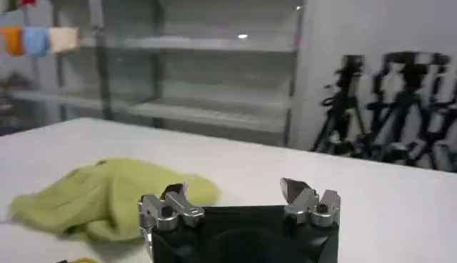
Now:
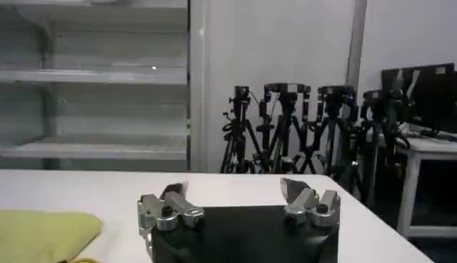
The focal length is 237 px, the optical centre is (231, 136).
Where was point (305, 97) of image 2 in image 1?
[439, 71]
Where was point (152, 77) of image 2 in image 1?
[257, 44]
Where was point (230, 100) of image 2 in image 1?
[337, 71]
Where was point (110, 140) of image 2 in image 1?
[208, 106]
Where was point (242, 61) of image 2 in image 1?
[354, 25]
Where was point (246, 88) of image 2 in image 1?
[360, 57]
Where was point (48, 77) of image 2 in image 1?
[163, 44]
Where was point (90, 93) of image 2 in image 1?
[193, 60]
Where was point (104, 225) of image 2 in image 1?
[223, 193]
